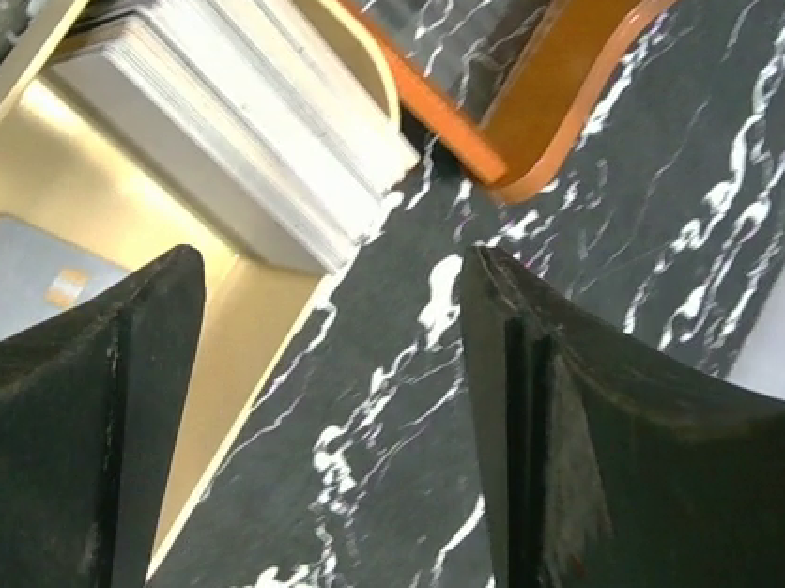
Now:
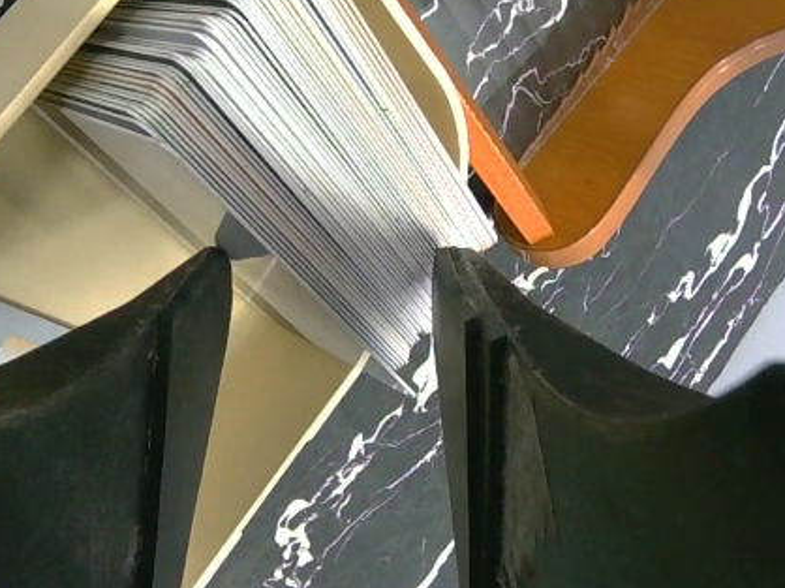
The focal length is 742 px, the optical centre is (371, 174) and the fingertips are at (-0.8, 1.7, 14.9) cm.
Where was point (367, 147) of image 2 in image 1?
[288, 75]
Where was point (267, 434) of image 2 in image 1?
[255, 342]
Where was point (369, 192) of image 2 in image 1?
[294, 109]
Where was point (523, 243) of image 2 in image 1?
[483, 184]
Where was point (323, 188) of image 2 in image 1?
[258, 104]
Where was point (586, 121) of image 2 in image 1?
[532, 78]
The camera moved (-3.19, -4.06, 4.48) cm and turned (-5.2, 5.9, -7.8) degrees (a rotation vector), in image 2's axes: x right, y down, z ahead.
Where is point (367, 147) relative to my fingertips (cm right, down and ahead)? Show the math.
In image 1: (288, 75)
Lens distortion: small
Without the rotation = (288, 75) rotated by (5.2, -5.9, 7.8) degrees = (227, -13)
Shift in y = -13 - 147 = -160 px
Pixels from centre = -13 - 174 = -187 px
Depth = (focal length × move down - pixels from centre × move ahead) / shift = (742 × (-4.06) - (-187) × 4.48) / (-160) = (-3012.52 - (-837.76)) / (-160) = -2174.76 / (-160) = 13.6 cm
Right of the camera = (x - centre x) × depth / focal length = (367 - 371) × 13.6 / 742 = -0.1 cm
Down from the camera = (y - centre y) × depth / focal length = (147 - 174) × 13.6 / 742 = -0.5 cm
From the fingertips = (right, down, depth) - fingertips = (-0.1, -0.5, 13.6) - (-0.8, 1.7, 14.9) = (0.7, -2.2, -1.3) cm
Would closing now pinch that exact spot? no
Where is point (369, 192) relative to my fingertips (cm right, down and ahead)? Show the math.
In image 1: (294, 109)
Lens distortion: small
Without the rotation = (294, 109) rotated by (5.2, -5.9, 7.8) degrees = (229, 23)
Shift in y = 23 - 192 = -169 px
Pixels from centre = 23 - 174 = -151 px
Depth = (focal length × move down - pixels from centre × move ahead) / shift = (742 × (-4.06) - (-151) × 4.48) / (-169) = (-3012.52 - (-676.48)) / (-169) = -2336.04 / (-169) = 13.8 cm
Right of the camera = (x - centre x) × depth / focal length = (369 - 371) × 13.8 / 742 = 0.0 cm
Down from the camera = (y - centre y) × depth / focal length = (192 - 174) × 13.8 / 742 = 0.3 cm
From the fingertips = (right, down, depth) - fingertips = (0.0, 0.3, 13.8) - (-0.8, 1.7, 14.9) = (0.8, -1.4, -1.1) cm
Would closing now pinch that exact spot? maybe
